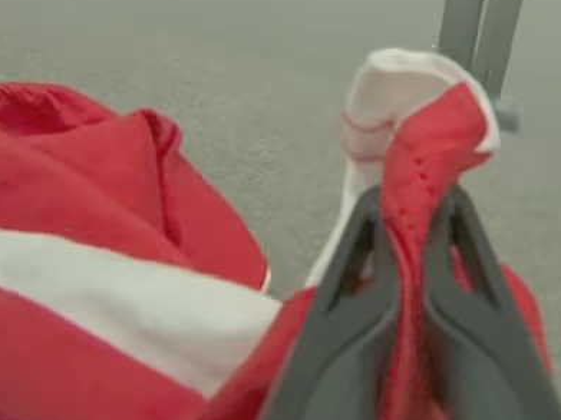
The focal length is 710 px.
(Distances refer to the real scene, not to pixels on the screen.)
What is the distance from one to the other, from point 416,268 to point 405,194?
12 millimetres

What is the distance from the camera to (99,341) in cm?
15.1

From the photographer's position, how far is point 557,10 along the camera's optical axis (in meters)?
0.628

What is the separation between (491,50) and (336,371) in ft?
2.212

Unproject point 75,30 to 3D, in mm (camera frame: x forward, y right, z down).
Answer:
(474, -131, -117)

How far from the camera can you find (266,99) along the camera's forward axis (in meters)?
0.409

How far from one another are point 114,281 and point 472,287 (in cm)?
8.9

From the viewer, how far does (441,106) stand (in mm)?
98

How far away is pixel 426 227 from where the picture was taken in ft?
0.293

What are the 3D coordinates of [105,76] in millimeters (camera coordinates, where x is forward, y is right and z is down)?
(418, -98, -77)

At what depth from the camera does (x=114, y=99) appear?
0.392 metres

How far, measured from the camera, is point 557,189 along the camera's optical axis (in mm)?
349

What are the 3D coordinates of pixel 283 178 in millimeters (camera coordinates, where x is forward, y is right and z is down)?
(339, 2, -15)

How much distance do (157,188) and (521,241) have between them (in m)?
0.162

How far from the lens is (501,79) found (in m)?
0.693

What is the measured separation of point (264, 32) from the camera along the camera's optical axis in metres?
0.818
